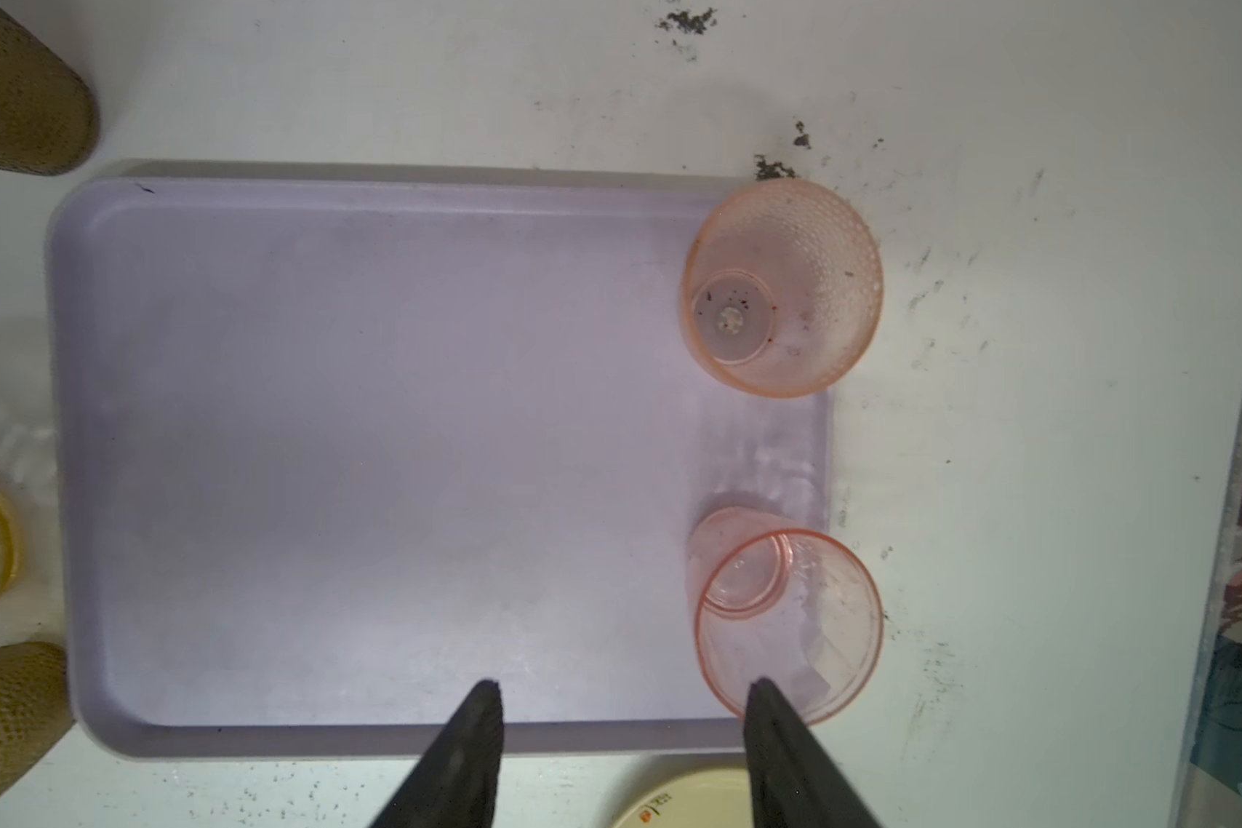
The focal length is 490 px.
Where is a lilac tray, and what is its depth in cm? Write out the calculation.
Pixel: (403, 442)
Opposite edges: (62, 469), (826, 458)
Size in pixels = √((826 - 62)² + (469 - 458)²) = 764 px
Real size ≈ 38.5 cm
Depth = focal length · real size / size in pixels = 490 · 38.5 / 764 = 24.7 cm
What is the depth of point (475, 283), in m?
0.248
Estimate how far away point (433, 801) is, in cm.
6.5
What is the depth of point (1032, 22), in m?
0.256
